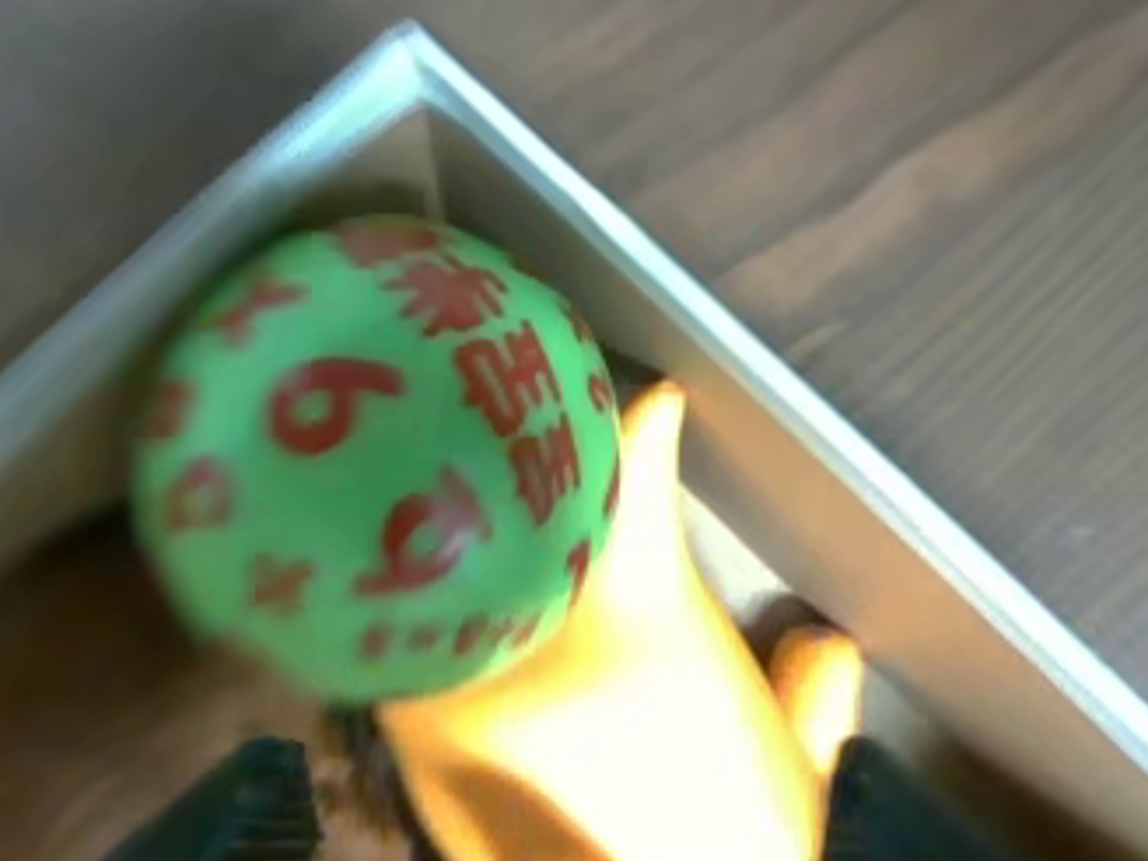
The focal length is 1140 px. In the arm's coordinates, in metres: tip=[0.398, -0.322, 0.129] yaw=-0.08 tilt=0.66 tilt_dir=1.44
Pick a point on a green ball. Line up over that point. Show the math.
Green ball: pixel (376, 481)
Going straight down, the gripper lands at: (516, 723)
Offset right in the picture ≈ -0.018 m
Offset up in the picture ≈ 0.031 m
Picture right, in the arm's axes = (cos(yaw), sin(yaw)) = (cos(-0.08), sin(-0.08)) = (0.997, -0.080)
Picture up, in the arm's axes = (-sin(yaw), cos(yaw)) = (0.080, 0.997)
Move = offset right * picture right + offset up * picture up = -0.018 * (0.997, -0.080) + 0.031 * (0.080, 0.997) = (-0.015, 0.032) m
New position = tip + move = (0.398, -0.322) + (-0.015, 0.032) = (0.383, -0.290) m
Distance to move = sqrt((-0.015)^2 + 0.032^2) = 0.035 m
Lined up to begin with (within 0.02 m)? 0.035 >= 0.02, so no
